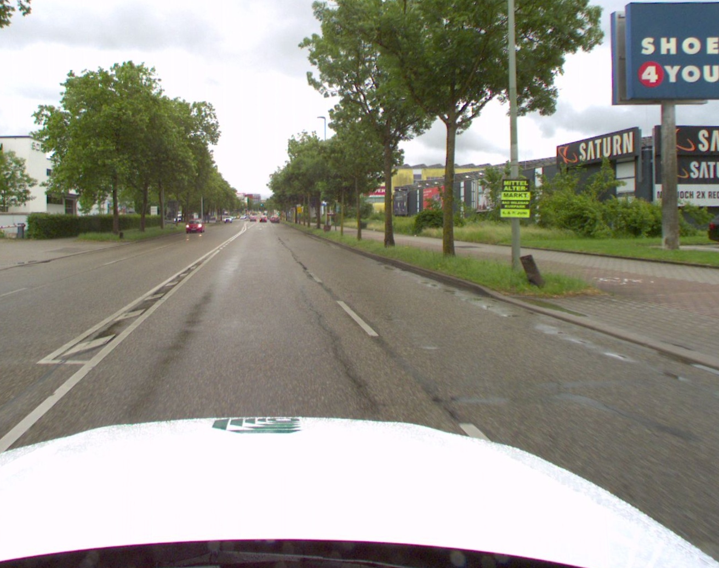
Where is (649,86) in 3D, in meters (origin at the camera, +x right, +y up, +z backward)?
(8.74, 6.17, -18.24)

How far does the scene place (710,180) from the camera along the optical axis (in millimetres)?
35010

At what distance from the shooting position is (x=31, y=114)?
3183cm

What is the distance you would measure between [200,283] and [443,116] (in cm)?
924

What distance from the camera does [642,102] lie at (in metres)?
19.2

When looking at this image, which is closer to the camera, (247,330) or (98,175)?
(247,330)

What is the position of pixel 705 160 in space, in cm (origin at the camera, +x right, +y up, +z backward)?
(1910, 721, -3467)

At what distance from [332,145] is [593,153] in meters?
18.4

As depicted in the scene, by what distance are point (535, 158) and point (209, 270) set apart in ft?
140

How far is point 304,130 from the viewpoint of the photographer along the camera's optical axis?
58.6 m

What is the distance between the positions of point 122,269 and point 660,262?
15.1 meters

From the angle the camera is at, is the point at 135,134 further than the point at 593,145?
No

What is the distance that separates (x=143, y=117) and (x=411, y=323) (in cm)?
2933

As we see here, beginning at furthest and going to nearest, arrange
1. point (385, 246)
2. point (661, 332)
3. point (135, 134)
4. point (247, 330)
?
1. point (135, 134)
2. point (385, 246)
3. point (661, 332)
4. point (247, 330)

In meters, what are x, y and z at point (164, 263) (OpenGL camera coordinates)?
(-6.51, 0.60, -16.69)

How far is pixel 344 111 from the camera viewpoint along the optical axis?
25.8 m

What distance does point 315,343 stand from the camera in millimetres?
6775

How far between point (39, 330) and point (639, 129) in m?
35.2

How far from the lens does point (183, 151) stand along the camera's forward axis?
37.3 m

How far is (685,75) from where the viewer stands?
60.5 ft

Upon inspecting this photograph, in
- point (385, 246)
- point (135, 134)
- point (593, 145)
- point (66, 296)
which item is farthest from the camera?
point (593, 145)

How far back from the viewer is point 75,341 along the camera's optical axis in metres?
6.08

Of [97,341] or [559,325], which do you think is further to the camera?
[559,325]
